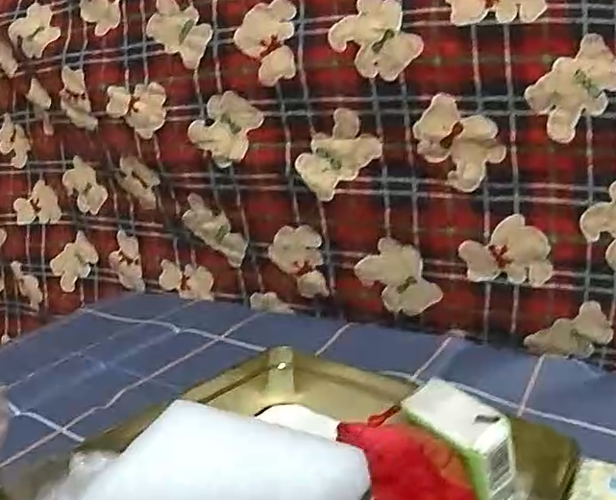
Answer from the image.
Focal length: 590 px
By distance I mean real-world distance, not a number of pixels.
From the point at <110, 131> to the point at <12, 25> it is 19.4 cm.
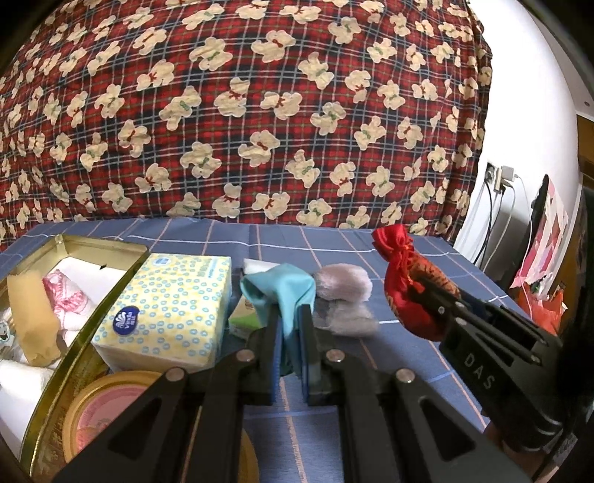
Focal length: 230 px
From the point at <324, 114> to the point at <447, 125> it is 36.5 cm.
